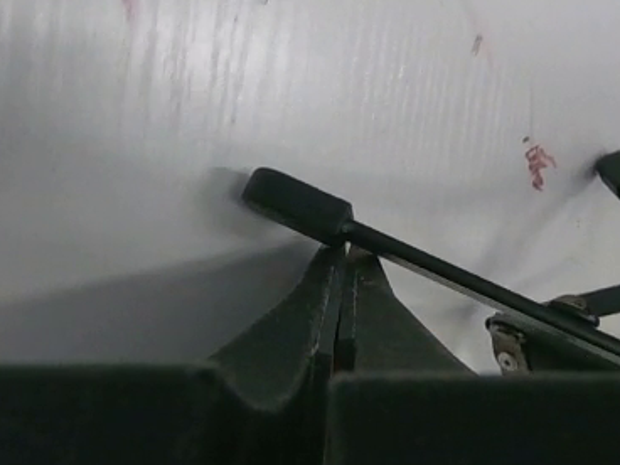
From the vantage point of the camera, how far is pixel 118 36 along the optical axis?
11.9 centimetres

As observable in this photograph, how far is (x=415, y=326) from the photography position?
3.74 inches

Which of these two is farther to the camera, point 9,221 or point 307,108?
point 307,108

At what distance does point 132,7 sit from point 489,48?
4.16 inches

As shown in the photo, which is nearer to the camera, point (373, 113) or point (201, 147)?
point (201, 147)

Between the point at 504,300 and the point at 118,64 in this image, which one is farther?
the point at 504,300

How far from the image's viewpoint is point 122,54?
120 mm

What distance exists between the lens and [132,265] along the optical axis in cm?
12.8

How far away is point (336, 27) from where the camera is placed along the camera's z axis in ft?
0.48

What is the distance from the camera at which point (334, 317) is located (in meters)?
0.10

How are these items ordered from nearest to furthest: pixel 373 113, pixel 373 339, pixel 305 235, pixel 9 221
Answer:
pixel 373 339 < pixel 9 221 < pixel 305 235 < pixel 373 113

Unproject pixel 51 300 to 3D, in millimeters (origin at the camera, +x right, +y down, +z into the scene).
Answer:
(-44, 11, 120)

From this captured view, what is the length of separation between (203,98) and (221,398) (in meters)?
0.10

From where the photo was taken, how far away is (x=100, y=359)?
12.7 centimetres

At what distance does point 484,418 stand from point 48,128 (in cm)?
10.1

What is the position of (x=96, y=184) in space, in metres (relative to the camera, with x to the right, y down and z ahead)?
(-0.038, -0.009, 0.121)

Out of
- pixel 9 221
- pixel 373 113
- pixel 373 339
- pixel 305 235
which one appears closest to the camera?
pixel 373 339

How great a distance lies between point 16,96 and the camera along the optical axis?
0.362 ft

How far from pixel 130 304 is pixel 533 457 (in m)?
0.11

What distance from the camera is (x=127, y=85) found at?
121mm

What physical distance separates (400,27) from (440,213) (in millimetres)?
52

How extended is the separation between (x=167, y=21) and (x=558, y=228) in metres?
0.15

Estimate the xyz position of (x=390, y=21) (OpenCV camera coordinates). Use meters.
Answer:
(0.020, -0.052, 0.157)
